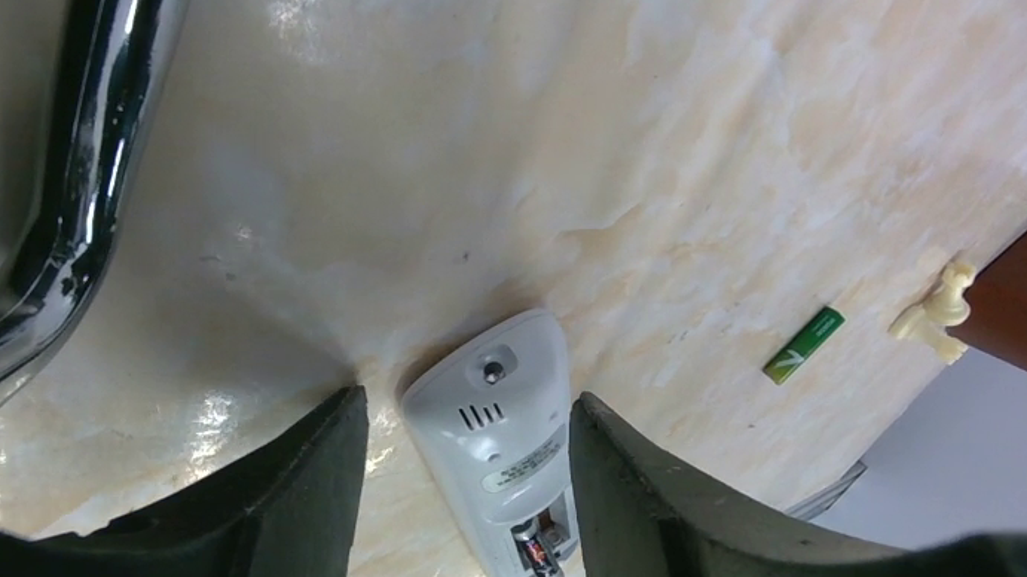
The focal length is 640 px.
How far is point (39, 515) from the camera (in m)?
0.121
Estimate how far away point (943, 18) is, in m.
0.193
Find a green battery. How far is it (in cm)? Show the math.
Pixel: (821, 324)
Edge pixels: (770, 378), (835, 313)
Size in the image = √((835 − 770)² + (378 − 313)²) = 92 px
True size ≈ 4.2 cm
Depth = focal length × true size / size in the image = 640 × 4.2 / 92 = 29.2 cm
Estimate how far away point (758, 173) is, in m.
0.190
